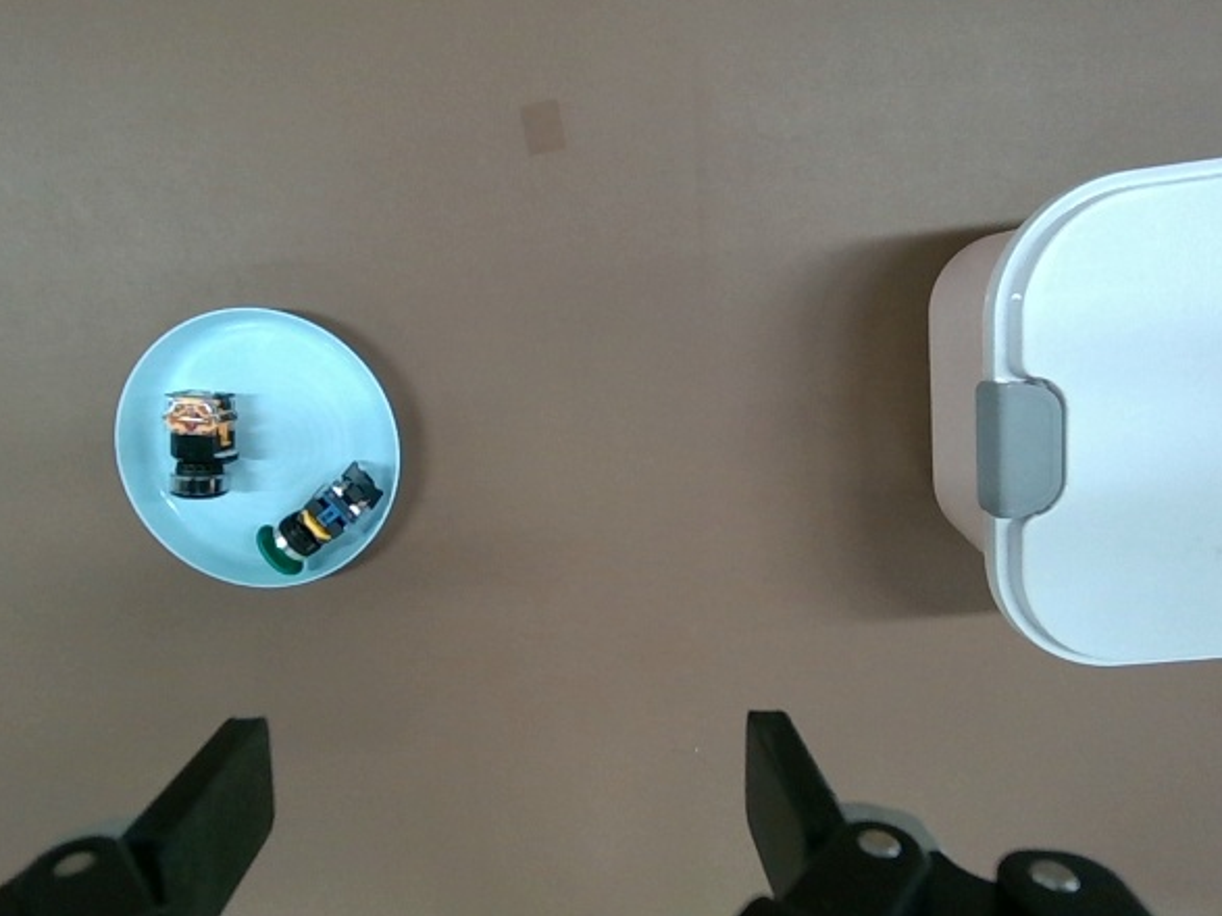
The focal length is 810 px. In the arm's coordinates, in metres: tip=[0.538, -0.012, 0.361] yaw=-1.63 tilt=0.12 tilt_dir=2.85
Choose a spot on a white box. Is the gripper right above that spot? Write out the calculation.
White box: pixel (1121, 421)
Spot straight below the gripper: (564, 408)
Gap right in the picture ≈ 0.260 m
Gap up in the picture ≈ 0.018 m
Picture right, in the arm's axes = (cos(yaw), sin(yaw)) = (cos(-1.63), sin(-1.63)) = (-0.059, -0.998)
Picture up, in the arm's axes = (-sin(yaw), cos(yaw)) = (0.998, -0.059)
Move = gap right * picture right + gap up * picture up = 0.260 * (-0.059, -0.998) + 0.018 * (0.998, -0.059) = (0.003, -0.261) m
Goal = tip + move = (0.538, -0.012) + (0.003, -0.261) = (0.541, -0.273) m
Length of the move = sqrt(0.003^2 + (-0.261)^2) = 0.261 m
Lined up (within 0.02 m)? 0.261 >= 0.02, so no
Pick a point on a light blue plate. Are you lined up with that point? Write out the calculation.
Light blue plate: pixel (277, 365)
Spot straight below the gripper: (564, 408)
Gap right in the picture ≈ -0.185 m
Gap up in the picture ≈ 0.031 m
Picture right, in the arm's axes = (cos(yaw), sin(yaw)) = (cos(-1.63), sin(-1.63)) = (-0.059, -0.998)
Picture up, in the arm's axes = (-sin(yaw), cos(yaw)) = (0.998, -0.059)
Move = gap right * picture right + gap up * picture up = -0.185 * (-0.059, -0.998) + 0.031 * (0.998, -0.059) = (0.042, 0.183) m
Goal = tip + move = (0.538, -0.012) + (0.042, 0.183) = (0.580, 0.171) m
Length of the move = sqrt(0.042^2 + 0.183^2) = 0.188 m
Lined up (within 0.02 m)? 0.188 >= 0.02, so no
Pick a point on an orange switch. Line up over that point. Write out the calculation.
Orange switch: pixel (200, 442)
Spot straight below the gripper: (564, 408)
Gap right in the picture ≈ -0.227 m
Gap up in the picture ≈ -0.013 m
Picture right, in the arm's axes = (cos(yaw), sin(yaw)) = (cos(-1.63), sin(-1.63)) = (-0.059, -0.998)
Picture up, in the arm's axes = (-sin(yaw), cos(yaw)) = (0.998, -0.059)
Move = gap right * picture right + gap up * picture up = -0.227 * (-0.059, -0.998) + (-0.013) * (0.998, -0.059) = (0.000, 0.227) m
Goal = tip + move = (0.538, -0.012) + (0.000, 0.227) = (0.538, 0.215) m
Length of the move = sqrt(0.000^2 + 0.227^2) = 0.227 m
Lined up already (within 0.02 m)? 0.227 >= 0.02, so no
